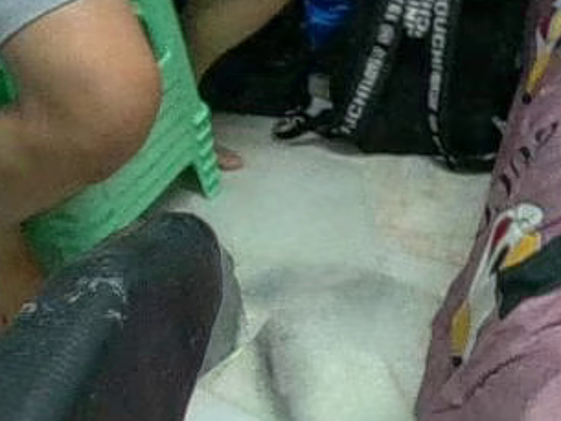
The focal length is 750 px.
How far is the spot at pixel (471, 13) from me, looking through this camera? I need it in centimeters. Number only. 108.6
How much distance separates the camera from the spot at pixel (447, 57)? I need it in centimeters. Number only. 110.8
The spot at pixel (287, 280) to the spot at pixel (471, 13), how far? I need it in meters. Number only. 0.482
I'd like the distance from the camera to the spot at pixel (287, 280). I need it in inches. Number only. 42.4
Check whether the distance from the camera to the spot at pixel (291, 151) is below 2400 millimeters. yes
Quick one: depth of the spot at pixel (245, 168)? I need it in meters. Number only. 1.270
